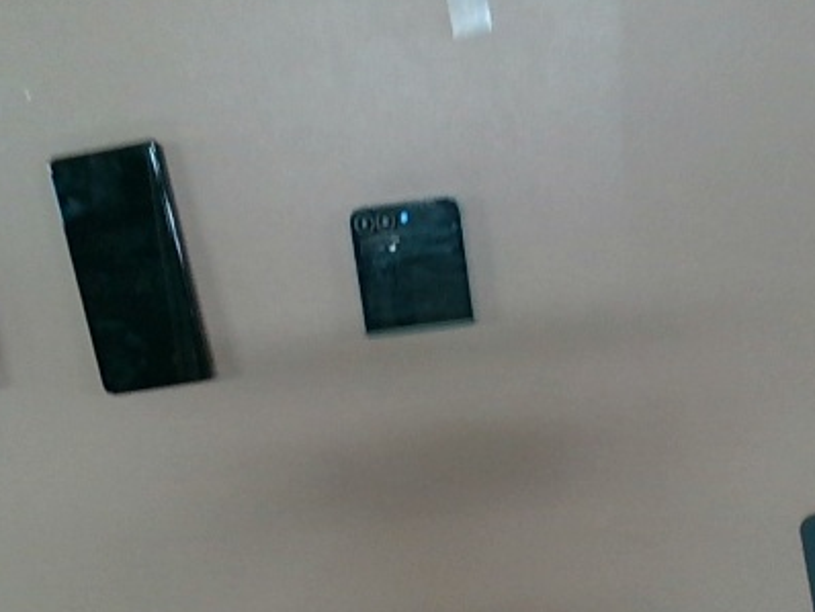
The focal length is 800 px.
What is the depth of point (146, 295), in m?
0.511
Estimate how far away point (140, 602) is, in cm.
57.0
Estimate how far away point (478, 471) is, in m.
0.549
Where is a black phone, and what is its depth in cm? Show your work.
Location: (410, 260)
Endpoints: (403, 204), (419, 326)
Size in the image = sqrt((419 - 403)**2 + (326 - 204)**2) = 123 px
Real size ~ 7.9 cm
Distance = focal length * real size / size in the image = 800 * 7.9 / 123 = 51.4 cm
